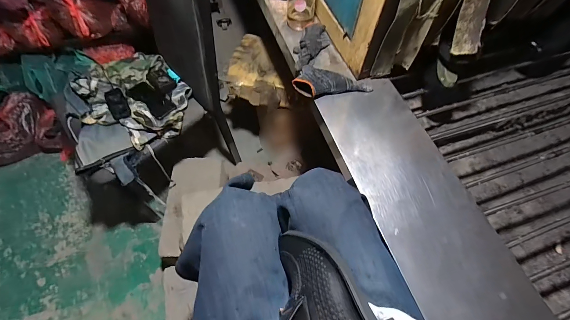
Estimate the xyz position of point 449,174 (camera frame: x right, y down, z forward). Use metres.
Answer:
(0.340, 0.030, 0.578)

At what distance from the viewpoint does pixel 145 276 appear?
43.45 inches

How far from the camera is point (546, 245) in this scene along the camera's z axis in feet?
2.216

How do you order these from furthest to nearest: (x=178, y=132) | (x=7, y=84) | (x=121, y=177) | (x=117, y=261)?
(x=7, y=84) > (x=117, y=261) > (x=178, y=132) > (x=121, y=177)

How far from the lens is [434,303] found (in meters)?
0.470

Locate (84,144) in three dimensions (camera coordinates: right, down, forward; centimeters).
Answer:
(-58.8, -4.7, 81.8)

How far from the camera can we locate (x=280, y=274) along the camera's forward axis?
1.302ft

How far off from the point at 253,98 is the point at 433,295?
2.824ft

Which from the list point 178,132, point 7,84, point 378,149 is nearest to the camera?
point 378,149

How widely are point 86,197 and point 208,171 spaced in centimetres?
63.0

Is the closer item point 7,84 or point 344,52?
point 344,52

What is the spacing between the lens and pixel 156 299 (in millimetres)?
1066

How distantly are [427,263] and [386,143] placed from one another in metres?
0.249

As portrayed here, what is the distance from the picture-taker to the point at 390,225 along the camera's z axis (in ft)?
1.721

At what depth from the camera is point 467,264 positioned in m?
0.503

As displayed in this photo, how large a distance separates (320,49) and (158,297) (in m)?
1.056

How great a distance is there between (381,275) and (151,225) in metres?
1.101

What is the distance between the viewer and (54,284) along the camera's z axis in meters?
1.089

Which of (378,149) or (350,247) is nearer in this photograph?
(350,247)

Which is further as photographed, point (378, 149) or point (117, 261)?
point (117, 261)

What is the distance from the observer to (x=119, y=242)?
1173mm

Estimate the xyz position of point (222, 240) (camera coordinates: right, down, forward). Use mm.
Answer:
(-87, 112, 390)

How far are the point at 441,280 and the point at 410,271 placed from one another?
0.054 m
